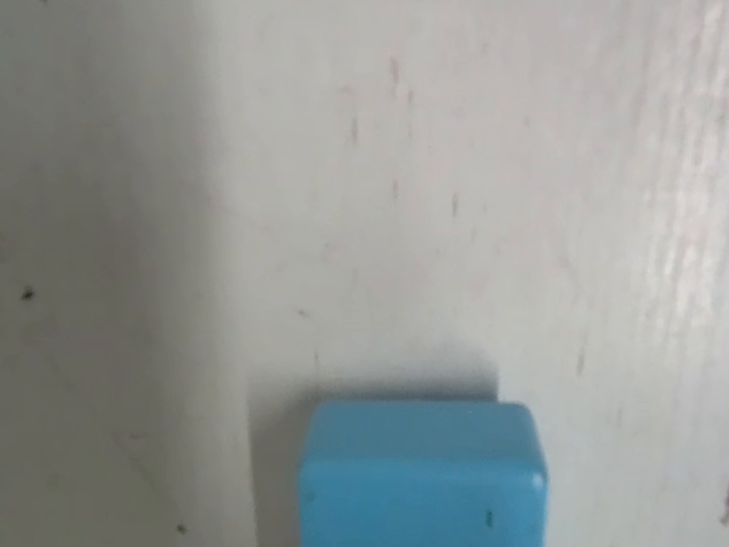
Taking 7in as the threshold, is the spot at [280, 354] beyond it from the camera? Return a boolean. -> false
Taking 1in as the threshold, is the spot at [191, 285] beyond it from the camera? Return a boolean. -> true
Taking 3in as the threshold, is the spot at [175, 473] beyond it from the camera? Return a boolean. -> true
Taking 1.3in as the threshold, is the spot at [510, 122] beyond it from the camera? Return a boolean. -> true
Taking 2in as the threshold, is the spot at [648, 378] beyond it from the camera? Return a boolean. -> true
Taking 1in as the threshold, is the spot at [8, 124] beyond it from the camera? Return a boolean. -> true
